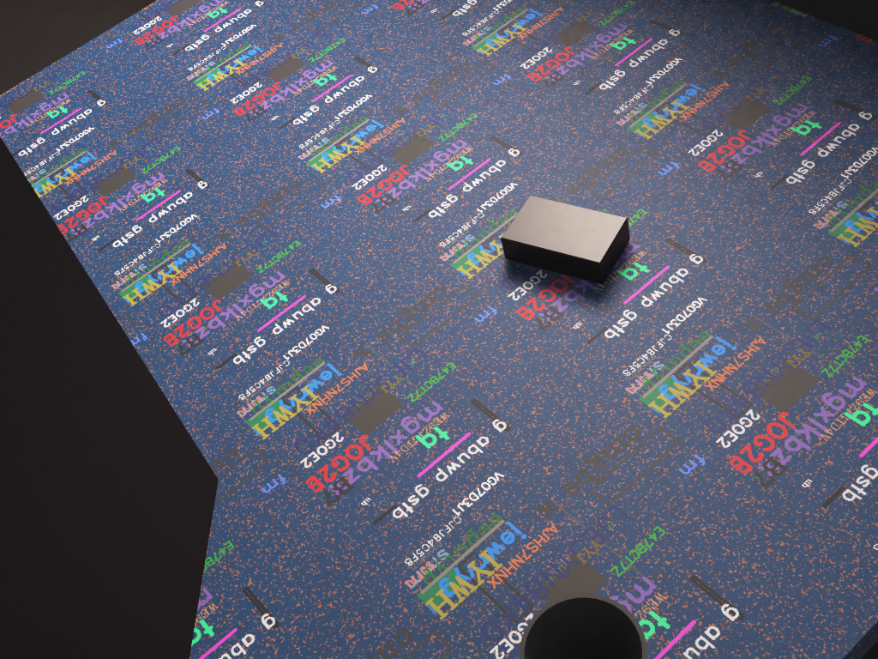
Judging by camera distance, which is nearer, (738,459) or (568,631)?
(568,631)

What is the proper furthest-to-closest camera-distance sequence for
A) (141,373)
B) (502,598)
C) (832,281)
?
(832,281), (502,598), (141,373)

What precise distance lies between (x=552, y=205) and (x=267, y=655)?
1.497ft

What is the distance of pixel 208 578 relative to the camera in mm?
853

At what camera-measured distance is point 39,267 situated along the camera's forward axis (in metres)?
0.59

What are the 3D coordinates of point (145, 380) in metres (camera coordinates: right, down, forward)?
(-0.183, 0.032, 0.697)

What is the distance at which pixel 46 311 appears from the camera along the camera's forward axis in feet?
1.93

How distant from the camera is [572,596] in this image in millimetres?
700

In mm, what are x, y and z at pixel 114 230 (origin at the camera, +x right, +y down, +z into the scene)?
(-333, -102, 1149)

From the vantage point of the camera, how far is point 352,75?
4.073 ft

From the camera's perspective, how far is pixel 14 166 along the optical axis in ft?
1.88

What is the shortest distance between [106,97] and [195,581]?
29.89 inches

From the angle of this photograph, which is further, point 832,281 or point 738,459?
point 832,281

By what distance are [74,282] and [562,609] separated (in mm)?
354

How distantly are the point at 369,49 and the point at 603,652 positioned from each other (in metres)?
0.77

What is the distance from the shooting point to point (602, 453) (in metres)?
0.85

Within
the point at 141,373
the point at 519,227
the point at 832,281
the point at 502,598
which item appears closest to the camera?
the point at 141,373

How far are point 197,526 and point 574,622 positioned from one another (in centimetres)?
25.7

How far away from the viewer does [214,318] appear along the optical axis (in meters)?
1.03

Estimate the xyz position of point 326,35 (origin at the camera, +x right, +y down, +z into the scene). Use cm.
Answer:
(-13.1, -34.2, 130.3)

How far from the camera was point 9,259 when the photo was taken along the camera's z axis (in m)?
0.56

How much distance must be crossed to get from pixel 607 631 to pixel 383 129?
0.63 m
